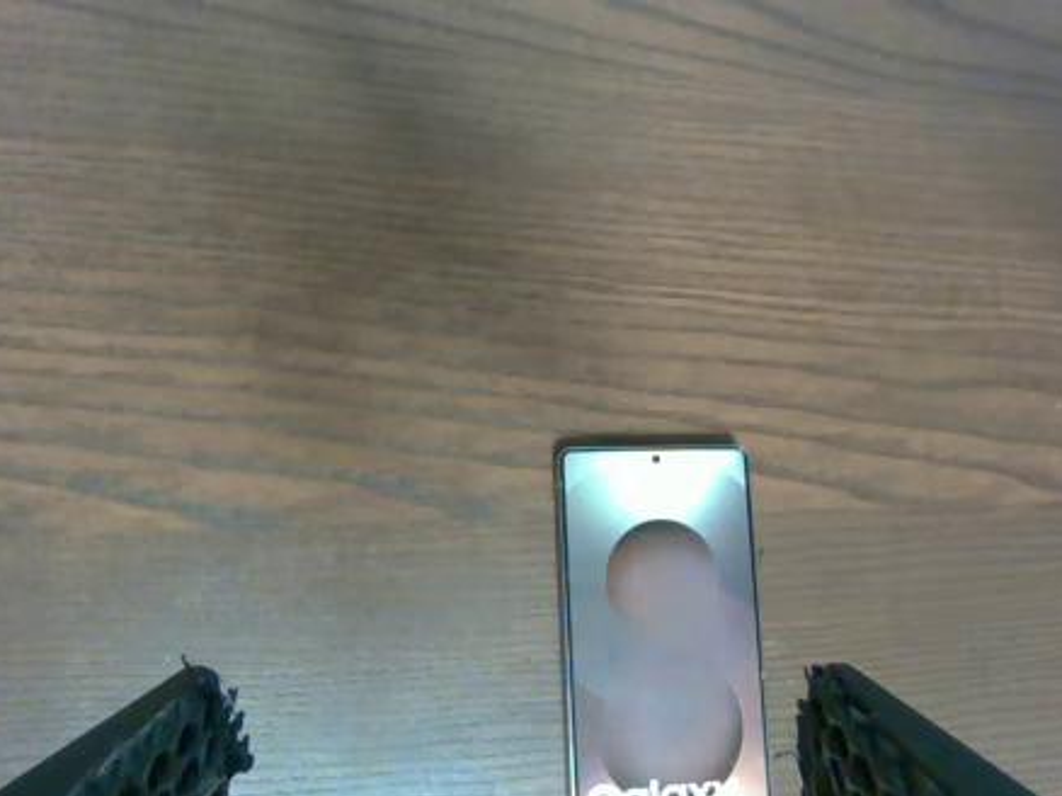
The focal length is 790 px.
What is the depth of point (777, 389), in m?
0.329
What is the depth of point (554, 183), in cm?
32.1
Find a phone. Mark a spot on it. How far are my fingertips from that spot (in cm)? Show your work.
Where the fingertips would meet: at (491, 716), depth ≈ 9.5 cm
Phone: at (655, 547), depth ≈ 29.8 cm
Ahead = object depth − fingertip depth = 29.8 − 9.5 = 20.3 cm
Right of the fingertips ≈ 6.0 cm
Down from the fingertips ≈ 0.8 cm
Straight-line distance = √(ahead² + right² + down²) = √(20.3² + 6.0² + 0.8²) = 21.2 cm
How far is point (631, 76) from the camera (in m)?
0.336
